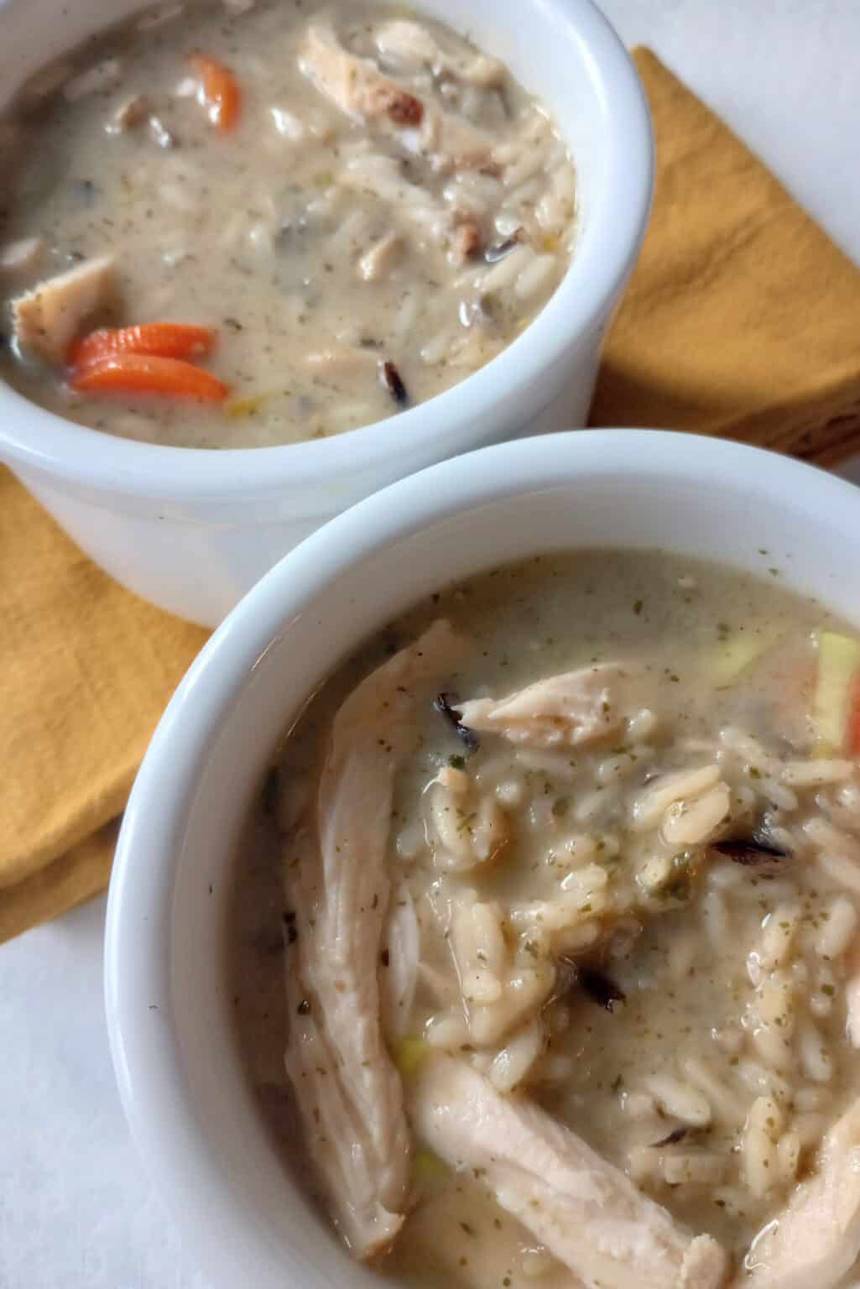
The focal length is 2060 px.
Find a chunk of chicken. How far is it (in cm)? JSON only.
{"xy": [352, 947], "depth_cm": 25.0}
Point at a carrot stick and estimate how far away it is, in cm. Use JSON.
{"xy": [148, 378], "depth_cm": 29.0}
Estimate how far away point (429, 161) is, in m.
0.315
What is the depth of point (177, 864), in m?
0.241
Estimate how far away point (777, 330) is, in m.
0.334
